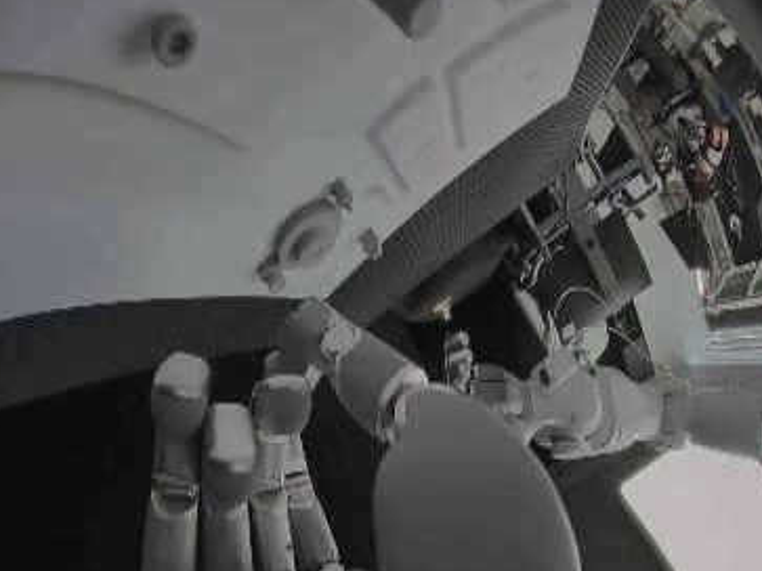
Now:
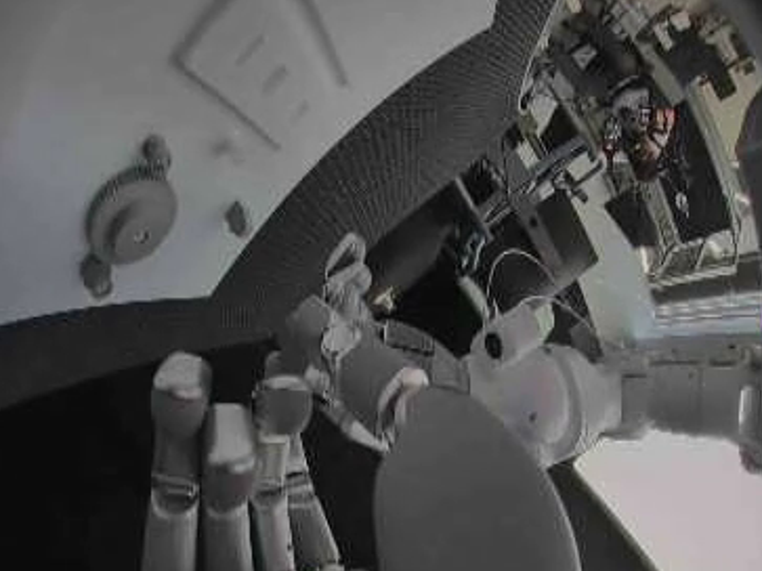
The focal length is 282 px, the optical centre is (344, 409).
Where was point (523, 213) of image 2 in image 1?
[581, 233]
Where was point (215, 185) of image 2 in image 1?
[364, 216]
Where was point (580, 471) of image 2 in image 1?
[623, 492]
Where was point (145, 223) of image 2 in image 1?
[321, 241]
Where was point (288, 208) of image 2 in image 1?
[399, 233]
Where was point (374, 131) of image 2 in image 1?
[470, 175]
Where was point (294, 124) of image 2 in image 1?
[424, 176]
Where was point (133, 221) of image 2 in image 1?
[315, 240]
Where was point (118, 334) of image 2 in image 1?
[255, 322]
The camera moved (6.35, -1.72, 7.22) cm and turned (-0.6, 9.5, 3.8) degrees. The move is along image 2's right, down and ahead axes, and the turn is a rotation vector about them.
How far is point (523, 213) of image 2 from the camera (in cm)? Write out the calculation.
Match in image 1: (581, 233)
Lens distortion: too large to triangulate
Depth by eye ≈ 87.4 cm
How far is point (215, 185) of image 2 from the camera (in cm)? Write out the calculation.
Match in image 1: (364, 216)
Lens distortion: too large to triangulate
Depth by eye ≈ 17.4 cm
